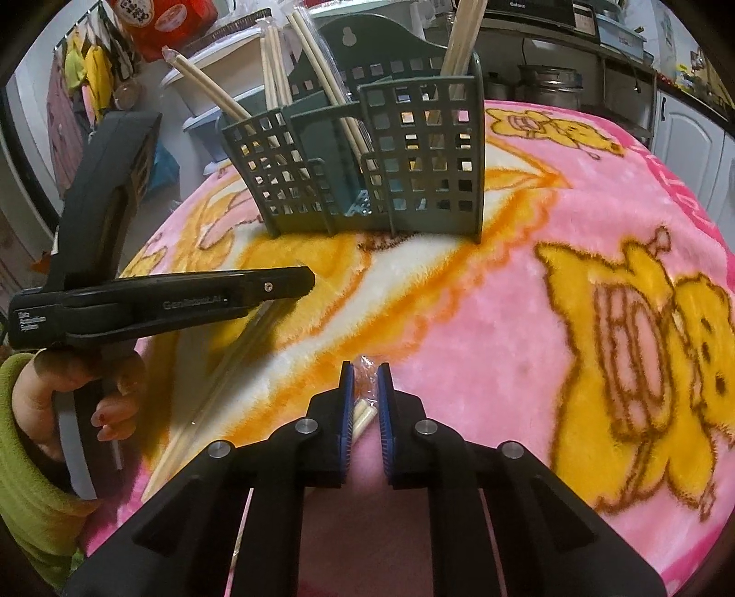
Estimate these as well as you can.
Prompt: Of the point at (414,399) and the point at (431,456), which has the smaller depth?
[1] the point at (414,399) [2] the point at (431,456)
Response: 2

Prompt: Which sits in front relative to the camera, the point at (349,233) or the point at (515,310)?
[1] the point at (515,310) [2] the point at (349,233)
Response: 1

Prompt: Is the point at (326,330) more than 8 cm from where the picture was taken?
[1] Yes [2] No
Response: 1

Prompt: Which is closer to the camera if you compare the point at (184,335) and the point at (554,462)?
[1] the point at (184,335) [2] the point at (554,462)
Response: 2

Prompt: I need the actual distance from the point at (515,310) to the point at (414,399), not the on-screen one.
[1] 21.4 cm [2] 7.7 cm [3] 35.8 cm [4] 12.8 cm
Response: 2

